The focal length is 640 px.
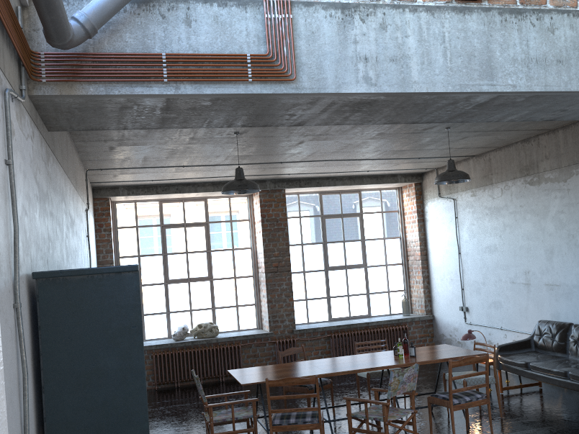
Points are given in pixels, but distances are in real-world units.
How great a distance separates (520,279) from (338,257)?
4492 millimetres

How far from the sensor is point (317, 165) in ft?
37.5

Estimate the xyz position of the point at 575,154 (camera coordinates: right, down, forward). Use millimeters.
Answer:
(4088, -894, 9100)

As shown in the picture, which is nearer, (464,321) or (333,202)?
(464,321)

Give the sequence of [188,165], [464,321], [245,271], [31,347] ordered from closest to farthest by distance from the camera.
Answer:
[31,347], [188,165], [464,321], [245,271]

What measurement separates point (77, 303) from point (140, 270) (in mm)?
9666

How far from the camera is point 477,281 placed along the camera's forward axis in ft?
38.8

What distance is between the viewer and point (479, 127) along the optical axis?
8.98 metres

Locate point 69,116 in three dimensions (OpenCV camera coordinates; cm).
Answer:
(-161, -74, 470)

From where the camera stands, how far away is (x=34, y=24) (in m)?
4.13

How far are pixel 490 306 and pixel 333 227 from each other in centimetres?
403

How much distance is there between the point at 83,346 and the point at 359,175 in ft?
33.6

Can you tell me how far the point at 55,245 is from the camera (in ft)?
16.7

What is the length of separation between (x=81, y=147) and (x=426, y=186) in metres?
7.76

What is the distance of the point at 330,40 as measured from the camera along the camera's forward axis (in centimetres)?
463

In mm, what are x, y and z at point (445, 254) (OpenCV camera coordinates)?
(3180, 765, 12977)

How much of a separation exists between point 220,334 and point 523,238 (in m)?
6.26

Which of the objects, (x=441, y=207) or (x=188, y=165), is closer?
(x=188, y=165)

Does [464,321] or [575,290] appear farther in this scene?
[464,321]

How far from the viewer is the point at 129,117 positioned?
488 centimetres

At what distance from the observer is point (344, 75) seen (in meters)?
4.63

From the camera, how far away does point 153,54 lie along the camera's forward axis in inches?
168

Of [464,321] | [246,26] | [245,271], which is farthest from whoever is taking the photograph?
[245,271]
